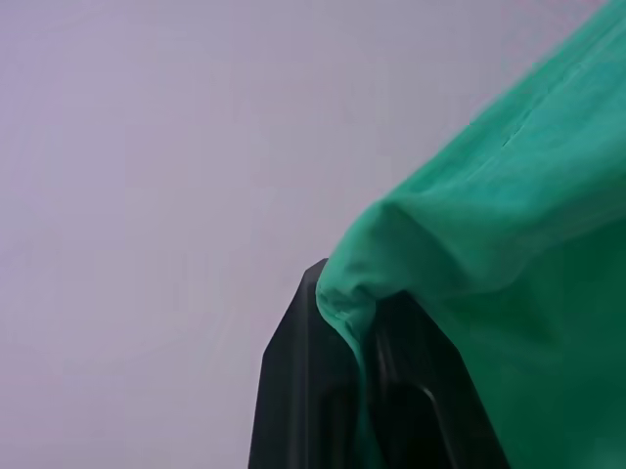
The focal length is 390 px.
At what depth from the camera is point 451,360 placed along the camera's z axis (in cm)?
6.6

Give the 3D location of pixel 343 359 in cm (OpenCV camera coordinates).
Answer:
(0.5, 2.0, 6.3)

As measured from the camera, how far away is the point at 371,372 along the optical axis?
66 millimetres

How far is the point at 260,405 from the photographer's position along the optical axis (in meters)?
0.062

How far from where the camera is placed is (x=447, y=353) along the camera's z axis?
66mm

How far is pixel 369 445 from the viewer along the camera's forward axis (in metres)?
0.067

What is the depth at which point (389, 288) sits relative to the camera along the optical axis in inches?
2.85

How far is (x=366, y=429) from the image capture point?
6.7 centimetres

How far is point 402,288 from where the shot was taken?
76 mm

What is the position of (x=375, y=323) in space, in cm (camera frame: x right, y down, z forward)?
(1.1, 1.6, 6.8)

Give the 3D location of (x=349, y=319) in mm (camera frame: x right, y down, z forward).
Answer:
(6, 15, 69)

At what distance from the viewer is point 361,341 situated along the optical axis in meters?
0.068
